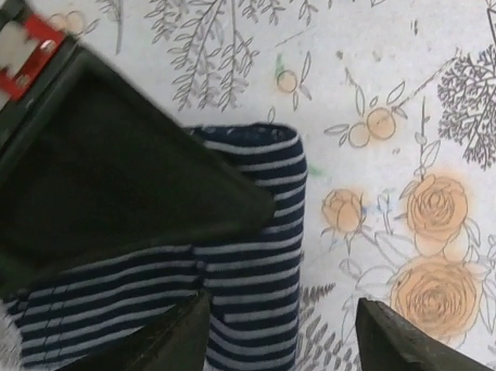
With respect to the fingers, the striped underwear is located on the left.
